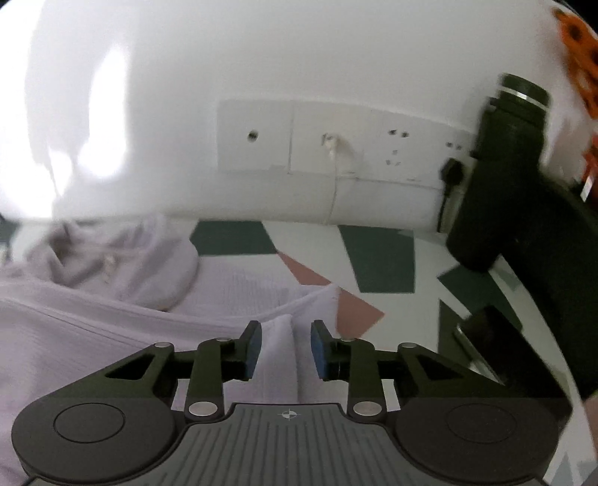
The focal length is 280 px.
**Question:** Please tell me whether point (x=280, y=79) or point (x=165, y=325) is farther from the camera.
**Answer:** Point (x=280, y=79).

**Question:** What's the camera depth reading for point (x=395, y=39)? No need to be exact.
**Answer:** Approx. 218 millimeters.

**Question:** Depth-wise, which is further back, point (x=264, y=27) or point (x=418, y=150)?
**Answer:** Point (x=418, y=150).

**Question:** Give the 3D distance separating point (x=165, y=325) and point (x=390, y=194). No need to be exact.
**Answer:** Approx. 299 millimeters.

**Question:** How far does the camera sit from point (x=390, y=194)? No need to be exact.
**Answer:** Approx. 338 millimeters.

**Question:** how far apart point (x=418, y=150) and point (x=280, y=79)
No need to be exact.
**Answer:** Approx. 185 millimeters.

**Question:** Report the depth value at point (x=116, y=108). No need to be exact.
**Answer:** Approx. 259 millimeters.

